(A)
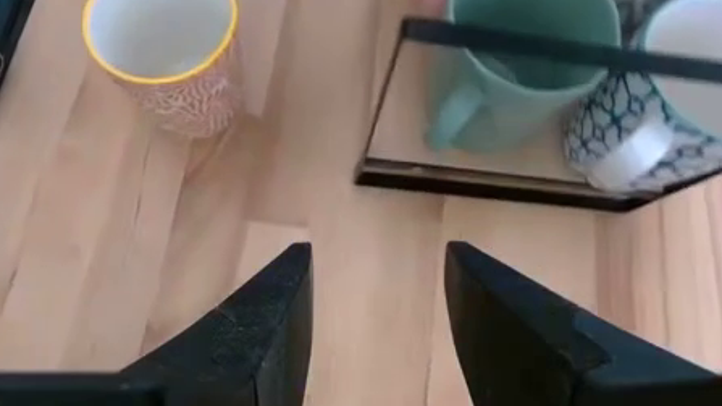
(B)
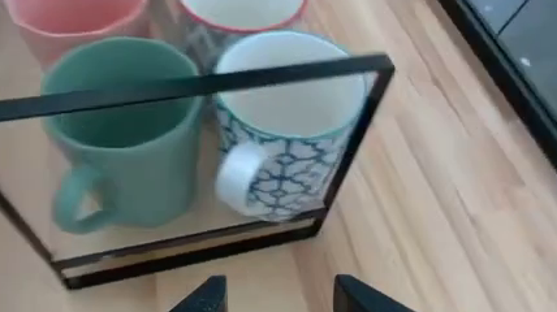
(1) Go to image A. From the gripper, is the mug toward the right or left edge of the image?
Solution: left
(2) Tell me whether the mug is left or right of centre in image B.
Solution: left
